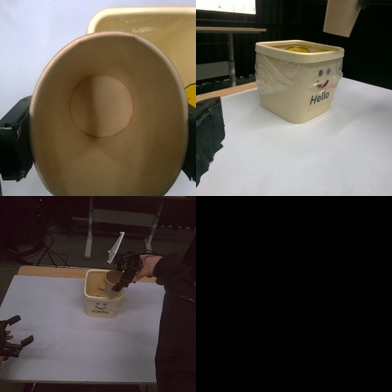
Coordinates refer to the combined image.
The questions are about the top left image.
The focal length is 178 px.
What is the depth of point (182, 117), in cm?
7.5
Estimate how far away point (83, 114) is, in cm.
14.2
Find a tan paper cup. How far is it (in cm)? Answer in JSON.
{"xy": [109, 118], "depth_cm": 14.3}
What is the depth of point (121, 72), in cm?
10.9
